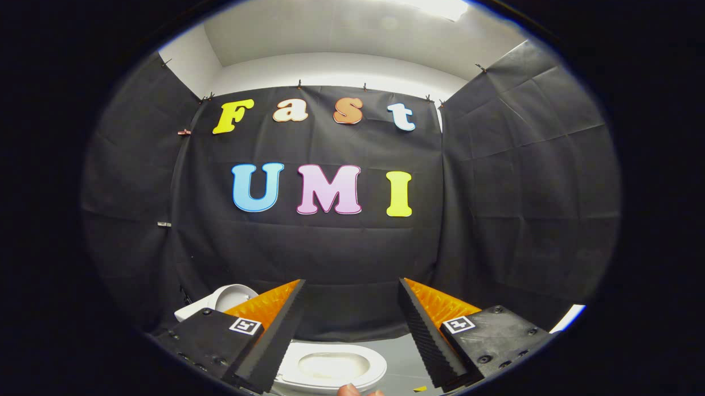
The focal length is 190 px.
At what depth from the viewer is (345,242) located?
3.169 feet

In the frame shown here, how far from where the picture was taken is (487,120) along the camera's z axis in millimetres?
767

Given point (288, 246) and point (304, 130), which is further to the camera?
point (304, 130)

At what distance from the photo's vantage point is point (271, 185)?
97.3 centimetres

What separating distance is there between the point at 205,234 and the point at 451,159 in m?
1.666

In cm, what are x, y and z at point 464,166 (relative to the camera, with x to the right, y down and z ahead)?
(67.5, -22.6, 96.6)

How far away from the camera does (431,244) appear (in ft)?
3.422

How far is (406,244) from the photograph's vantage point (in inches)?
40.00

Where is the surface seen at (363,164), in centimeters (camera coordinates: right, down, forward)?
(6.1, -22.4, 107.3)

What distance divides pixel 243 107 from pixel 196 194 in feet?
2.598

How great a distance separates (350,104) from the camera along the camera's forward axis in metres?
1.159

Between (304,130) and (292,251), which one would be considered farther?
(304,130)

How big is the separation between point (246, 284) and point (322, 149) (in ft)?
3.358

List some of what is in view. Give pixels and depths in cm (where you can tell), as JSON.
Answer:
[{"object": "toilet", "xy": [327, 368]}, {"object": "grey floor", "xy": [404, 357]}, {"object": "cloth wall", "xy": [338, 248], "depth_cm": 95.4}]

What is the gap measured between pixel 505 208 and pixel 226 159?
157.5cm

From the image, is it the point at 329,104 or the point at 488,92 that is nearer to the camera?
the point at 488,92

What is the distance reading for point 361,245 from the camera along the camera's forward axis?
0.975m

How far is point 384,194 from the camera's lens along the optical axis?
1052 mm
